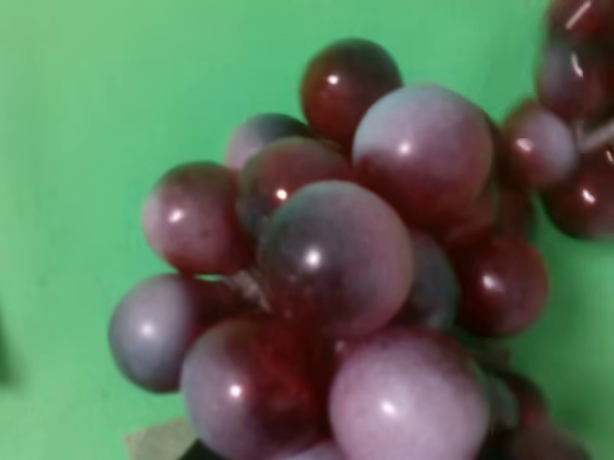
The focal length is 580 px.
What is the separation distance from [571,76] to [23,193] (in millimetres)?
148

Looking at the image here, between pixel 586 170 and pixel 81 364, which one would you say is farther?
pixel 81 364

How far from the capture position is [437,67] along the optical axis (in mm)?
158

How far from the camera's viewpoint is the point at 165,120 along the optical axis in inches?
6.45

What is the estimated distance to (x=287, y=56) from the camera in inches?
6.27

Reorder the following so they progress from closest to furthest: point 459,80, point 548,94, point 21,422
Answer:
point 548,94
point 459,80
point 21,422

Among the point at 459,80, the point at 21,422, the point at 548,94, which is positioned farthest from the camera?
the point at 21,422

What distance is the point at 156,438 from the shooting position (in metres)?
0.177

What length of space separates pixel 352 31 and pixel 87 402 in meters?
0.136

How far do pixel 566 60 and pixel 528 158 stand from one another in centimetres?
2.2

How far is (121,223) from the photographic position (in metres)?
0.170

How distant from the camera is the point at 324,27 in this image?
157 mm

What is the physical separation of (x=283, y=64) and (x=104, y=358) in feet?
0.337

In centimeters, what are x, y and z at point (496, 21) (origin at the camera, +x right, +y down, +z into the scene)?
(5.1, -5.6, 15.5)

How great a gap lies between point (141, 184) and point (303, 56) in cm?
5.9

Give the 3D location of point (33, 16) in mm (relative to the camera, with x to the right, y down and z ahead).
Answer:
(-75, -60, 161)

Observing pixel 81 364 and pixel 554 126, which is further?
pixel 81 364

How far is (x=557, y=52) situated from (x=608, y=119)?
20mm

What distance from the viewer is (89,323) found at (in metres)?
0.176

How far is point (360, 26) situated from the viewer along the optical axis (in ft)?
0.515

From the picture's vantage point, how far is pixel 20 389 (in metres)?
0.182

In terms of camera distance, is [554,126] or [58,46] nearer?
[554,126]

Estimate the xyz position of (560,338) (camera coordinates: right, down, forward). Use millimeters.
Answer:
(74, 30, 168)
